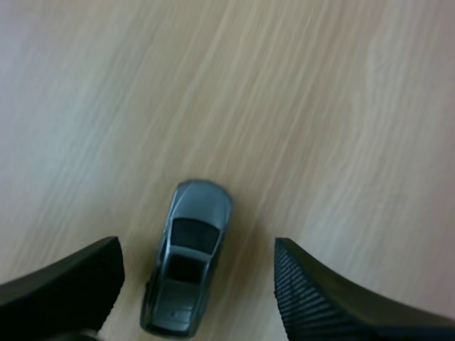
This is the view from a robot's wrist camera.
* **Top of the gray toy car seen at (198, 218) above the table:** 0.020 m.
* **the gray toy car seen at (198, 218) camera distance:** 0.113 m.
